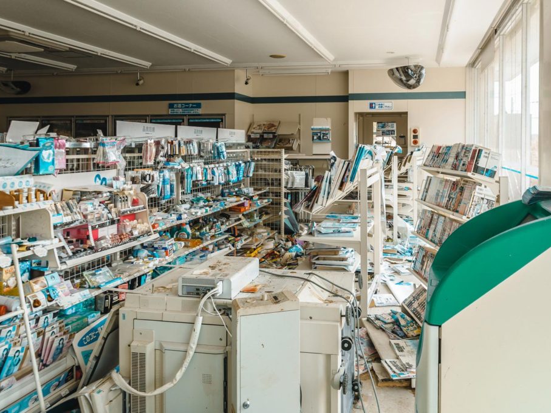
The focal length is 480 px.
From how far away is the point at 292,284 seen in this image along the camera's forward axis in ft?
6.84

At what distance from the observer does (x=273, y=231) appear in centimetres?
896

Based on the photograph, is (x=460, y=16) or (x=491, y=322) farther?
(x=460, y=16)

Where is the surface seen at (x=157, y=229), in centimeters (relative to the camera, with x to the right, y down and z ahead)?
(-113, 22, 458)

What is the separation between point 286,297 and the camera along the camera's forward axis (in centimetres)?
172

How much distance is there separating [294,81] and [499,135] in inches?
225

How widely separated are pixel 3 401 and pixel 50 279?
31.9 inches

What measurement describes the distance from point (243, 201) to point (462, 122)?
543 cm

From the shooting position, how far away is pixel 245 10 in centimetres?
624

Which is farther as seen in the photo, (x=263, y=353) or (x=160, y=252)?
(x=160, y=252)

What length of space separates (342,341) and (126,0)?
17.7 feet

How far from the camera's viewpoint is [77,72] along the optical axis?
10835 mm

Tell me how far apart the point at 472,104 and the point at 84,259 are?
8.64 metres

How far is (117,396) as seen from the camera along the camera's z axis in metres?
1.91

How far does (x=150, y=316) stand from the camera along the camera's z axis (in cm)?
188

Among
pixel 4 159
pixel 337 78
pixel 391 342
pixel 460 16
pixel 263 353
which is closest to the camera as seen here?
pixel 263 353

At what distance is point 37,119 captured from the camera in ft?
37.6

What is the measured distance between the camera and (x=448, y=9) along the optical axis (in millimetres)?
6087

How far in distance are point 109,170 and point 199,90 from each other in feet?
22.1

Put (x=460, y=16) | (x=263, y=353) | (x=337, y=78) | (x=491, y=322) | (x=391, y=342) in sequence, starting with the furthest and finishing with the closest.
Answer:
(x=337, y=78) > (x=460, y=16) > (x=391, y=342) > (x=263, y=353) > (x=491, y=322)

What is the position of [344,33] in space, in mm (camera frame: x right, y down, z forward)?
(1091, -2745, 7606)

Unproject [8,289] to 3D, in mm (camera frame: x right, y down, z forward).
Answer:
(-1604, 498, 2880)

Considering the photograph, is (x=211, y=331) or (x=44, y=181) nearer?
(x=211, y=331)
